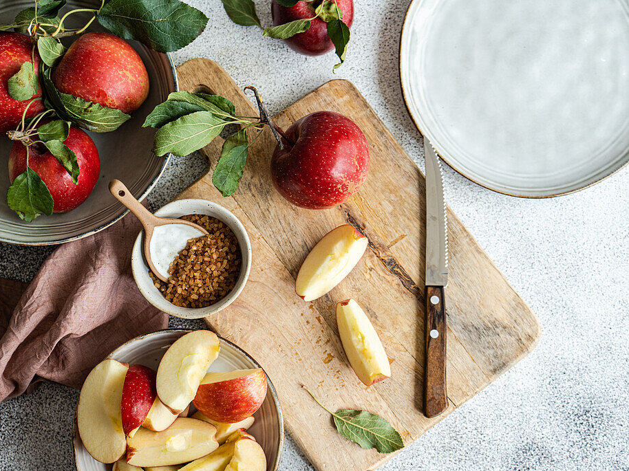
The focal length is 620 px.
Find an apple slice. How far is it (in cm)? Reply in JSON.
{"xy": [103, 412], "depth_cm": 46.9}
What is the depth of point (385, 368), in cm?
49.7
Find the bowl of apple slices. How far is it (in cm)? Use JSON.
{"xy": [177, 423], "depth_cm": 48.7}
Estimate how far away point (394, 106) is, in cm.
53.9
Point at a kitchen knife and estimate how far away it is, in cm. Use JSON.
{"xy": [435, 288], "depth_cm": 50.4}
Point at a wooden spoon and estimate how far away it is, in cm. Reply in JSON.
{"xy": [164, 234], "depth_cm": 49.5}
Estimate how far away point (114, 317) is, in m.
0.523
